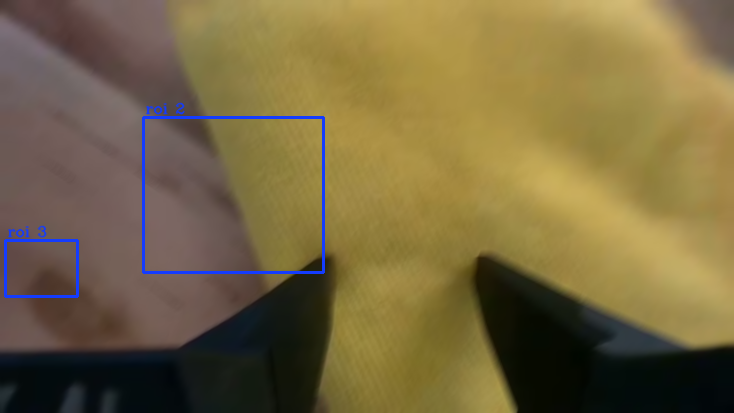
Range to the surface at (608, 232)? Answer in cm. Along the camera's viewing axis, the surface at (608, 232) is 12.1 cm out.
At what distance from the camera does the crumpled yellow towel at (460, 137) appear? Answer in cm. By my estimate, the crumpled yellow towel at (460, 137) is 11.9 cm from the camera.
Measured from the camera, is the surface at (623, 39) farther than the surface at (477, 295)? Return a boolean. true
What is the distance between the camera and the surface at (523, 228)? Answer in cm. The distance from the camera to the surface at (523, 228) is 11.6 cm.
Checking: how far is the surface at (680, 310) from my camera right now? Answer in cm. The depth at the surface at (680, 310) is 12.1 cm.
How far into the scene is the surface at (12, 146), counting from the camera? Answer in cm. The surface at (12, 146) lies at roughly 11.6 cm from the camera.
